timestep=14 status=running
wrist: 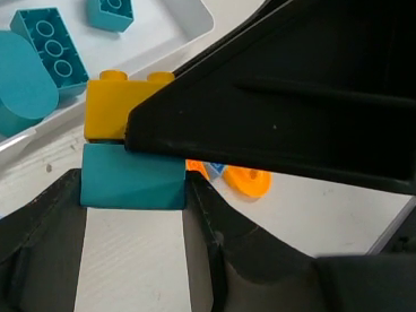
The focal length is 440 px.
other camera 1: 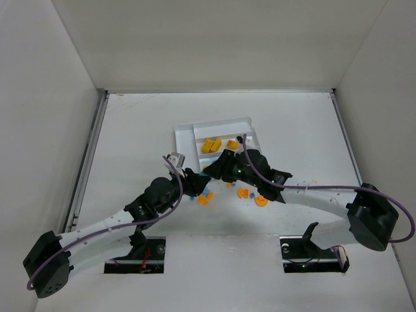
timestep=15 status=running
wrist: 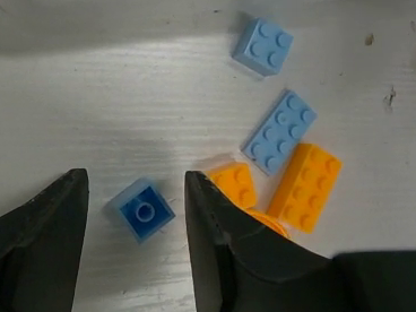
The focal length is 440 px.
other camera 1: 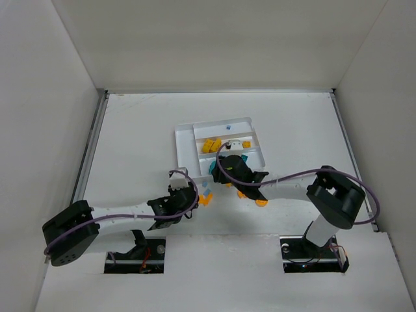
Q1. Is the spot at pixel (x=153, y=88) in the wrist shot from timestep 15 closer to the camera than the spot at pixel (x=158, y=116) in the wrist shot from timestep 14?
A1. no

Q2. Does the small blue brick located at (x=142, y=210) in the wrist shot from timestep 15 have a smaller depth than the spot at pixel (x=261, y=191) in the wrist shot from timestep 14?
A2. yes

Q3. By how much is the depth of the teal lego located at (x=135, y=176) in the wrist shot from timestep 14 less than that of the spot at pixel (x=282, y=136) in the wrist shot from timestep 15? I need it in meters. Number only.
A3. 0.039

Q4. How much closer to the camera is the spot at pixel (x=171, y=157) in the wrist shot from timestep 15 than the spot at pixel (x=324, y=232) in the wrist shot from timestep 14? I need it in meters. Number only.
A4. 0.283

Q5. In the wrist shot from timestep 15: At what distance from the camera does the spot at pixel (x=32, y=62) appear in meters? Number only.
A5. 0.140

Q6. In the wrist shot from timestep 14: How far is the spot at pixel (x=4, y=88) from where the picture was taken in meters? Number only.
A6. 0.248

